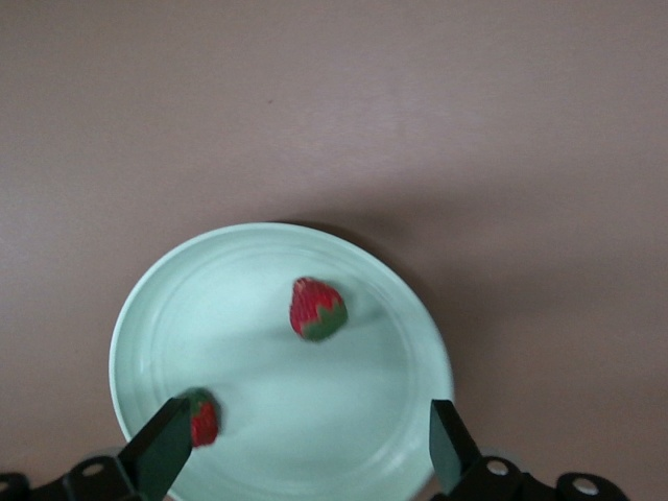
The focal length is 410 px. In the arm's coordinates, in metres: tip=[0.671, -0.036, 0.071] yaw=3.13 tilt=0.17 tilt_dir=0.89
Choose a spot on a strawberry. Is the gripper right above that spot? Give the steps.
Strawberry: at (318, 313)
Where the gripper would land: (333, 333)
Offset right in the image ≈ -0.004 m
Offset up in the image ≈ 0.020 m
Image right, in the arm's axes = (cos(yaw), sin(yaw)) = (cos(3.13), sin(3.13)) = (-1.000, 0.012)
Image up, in the arm's axes = (-sin(yaw), cos(yaw)) = (-0.012, -1.000)
Move = offset right × image right + offset up × image up = -0.004 × (-1.000, 0.012) + 0.020 × (-0.012, -1.000) = (0.004, -0.020) m
New position = tip + move = (0.671, -0.036) + (0.004, -0.020) = (0.675, -0.056) m
Length of the move = √(0.004² + (-0.020)²) = 0.02040 m
Lined up (within 0.02 m)? 0.02040 ≥ 0.02, so no
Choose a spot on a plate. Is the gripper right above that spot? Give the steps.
Plate: at (326, 420)
Where the gripper would land: (333, 333)
Offset right in the image ≈ -0.005 m
Offset up in the image ≈ -0.057 m
Image right, in the arm's axes = (cos(yaw), sin(yaw)) = (cos(3.13), sin(3.13)) = (-1.000, 0.012)
Image up, in the arm's axes = (-sin(yaw), cos(yaw)) = (-0.012, -1.000)
Move = offset right × image right + offset up × image up = -0.005 × (-1.000, 0.012) + (-0.057) × (-0.012, -1.000) = (0.006, 0.057) m
New position = tip + move = (0.671, -0.036) + (0.006, 0.057) = (0.677, 0.021) m
Length of the move = √(0.006² + 0.057²) = 0.057 m
Lined up (within 0.02 m)? 0.057 ≥ 0.02, so no
